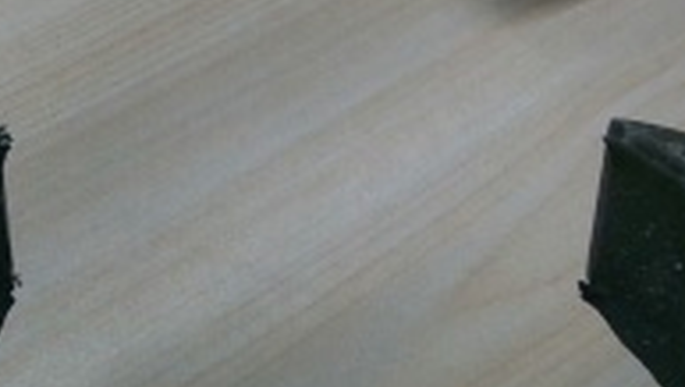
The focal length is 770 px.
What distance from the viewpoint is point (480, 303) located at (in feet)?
0.458

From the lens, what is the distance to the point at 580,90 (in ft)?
0.537

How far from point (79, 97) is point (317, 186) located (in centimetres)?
5.1

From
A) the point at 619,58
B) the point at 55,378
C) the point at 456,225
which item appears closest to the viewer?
the point at 55,378

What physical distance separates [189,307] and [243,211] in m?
0.020

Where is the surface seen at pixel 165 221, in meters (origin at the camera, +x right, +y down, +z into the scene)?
(-0.032, 0.005, 0.139)

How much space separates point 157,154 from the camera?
0.145 meters

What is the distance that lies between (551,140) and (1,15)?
0.384ft

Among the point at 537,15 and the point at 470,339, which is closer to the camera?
the point at 470,339

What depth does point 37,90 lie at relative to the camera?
14.8 centimetres

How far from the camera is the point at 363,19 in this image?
166 mm

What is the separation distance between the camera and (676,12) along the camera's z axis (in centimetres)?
17.7

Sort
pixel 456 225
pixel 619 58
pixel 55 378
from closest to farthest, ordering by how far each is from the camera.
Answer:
pixel 55 378
pixel 456 225
pixel 619 58

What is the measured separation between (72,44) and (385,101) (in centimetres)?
6.6

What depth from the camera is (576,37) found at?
171mm

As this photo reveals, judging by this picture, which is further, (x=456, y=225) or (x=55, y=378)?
(x=456, y=225)

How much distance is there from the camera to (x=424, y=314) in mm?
137

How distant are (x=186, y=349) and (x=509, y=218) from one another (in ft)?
0.207

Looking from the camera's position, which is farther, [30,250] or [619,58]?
[619,58]

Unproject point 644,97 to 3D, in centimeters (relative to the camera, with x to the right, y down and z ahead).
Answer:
(6.1, -2.0, 16.5)

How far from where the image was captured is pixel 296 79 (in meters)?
0.157

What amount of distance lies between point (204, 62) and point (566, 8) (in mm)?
81

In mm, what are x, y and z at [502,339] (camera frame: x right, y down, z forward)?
(26, 24, 137)
